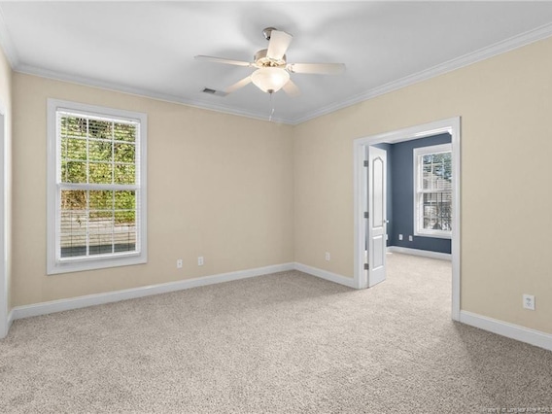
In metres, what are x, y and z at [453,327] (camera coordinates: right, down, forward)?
(1.70, 1.16, 3.12)

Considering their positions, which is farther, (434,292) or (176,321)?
(434,292)

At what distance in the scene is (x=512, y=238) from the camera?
2897mm

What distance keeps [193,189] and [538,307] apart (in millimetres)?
3952

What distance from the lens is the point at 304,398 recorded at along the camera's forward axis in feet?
6.63

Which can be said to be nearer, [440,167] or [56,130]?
[56,130]

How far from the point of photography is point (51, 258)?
3540mm

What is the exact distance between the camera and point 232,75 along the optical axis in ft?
11.8

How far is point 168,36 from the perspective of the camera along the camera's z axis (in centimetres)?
276

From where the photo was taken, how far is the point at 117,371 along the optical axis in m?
2.34

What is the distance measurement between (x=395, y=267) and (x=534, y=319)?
10.2 feet

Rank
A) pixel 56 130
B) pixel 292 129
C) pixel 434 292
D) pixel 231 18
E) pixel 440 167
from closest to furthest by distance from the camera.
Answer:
pixel 231 18 → pixel 56 130 → pixel 434 292 → pixel 292 129 → pixel 440 167

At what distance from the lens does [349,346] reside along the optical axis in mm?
2742

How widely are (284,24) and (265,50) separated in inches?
9.2

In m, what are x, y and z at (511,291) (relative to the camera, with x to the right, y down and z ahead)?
(2.10, 0.75, 2.91)

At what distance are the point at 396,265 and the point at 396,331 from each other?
3196mm

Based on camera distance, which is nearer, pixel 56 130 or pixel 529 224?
pixel 529 224

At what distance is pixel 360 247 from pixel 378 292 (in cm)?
63

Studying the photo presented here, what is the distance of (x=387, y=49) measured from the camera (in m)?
3.02

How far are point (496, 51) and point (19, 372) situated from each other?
4.65 metres

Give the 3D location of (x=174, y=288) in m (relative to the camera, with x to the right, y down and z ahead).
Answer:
(-1.36, 1.09, 4.37)

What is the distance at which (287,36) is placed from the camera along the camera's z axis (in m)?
2.30

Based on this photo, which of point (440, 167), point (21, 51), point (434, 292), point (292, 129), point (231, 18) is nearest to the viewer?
point (231, 18)
